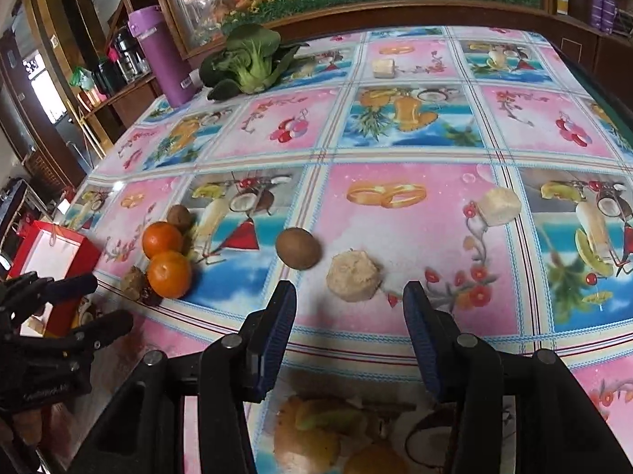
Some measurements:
(1) Of the pale round chunk located at [353, 277] and the round brown fruit located at [180, 217], which is a longer way from the camera?
Solution: round brown fruit
(2) I'm curious how wide the pale round chunk located at [353, 277] is. Use cm.
Solution: 2.8
